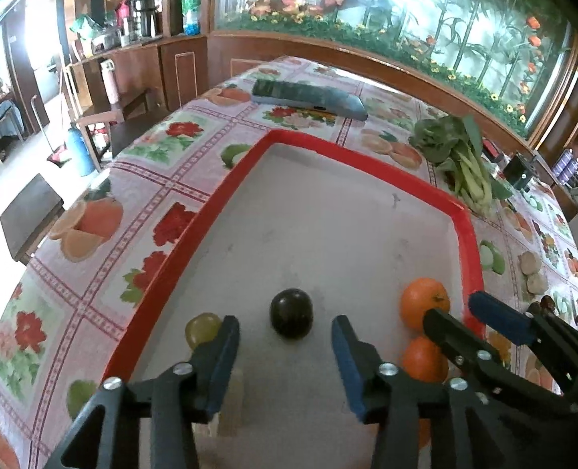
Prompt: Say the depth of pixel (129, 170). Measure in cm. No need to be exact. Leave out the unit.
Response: 19

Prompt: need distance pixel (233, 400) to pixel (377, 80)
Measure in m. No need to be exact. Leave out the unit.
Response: 1.21

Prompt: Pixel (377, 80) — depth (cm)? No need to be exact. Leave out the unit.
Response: 91

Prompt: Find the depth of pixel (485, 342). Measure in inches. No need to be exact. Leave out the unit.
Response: 3

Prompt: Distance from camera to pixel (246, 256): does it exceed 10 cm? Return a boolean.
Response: True

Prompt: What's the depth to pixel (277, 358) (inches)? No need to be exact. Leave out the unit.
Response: 5

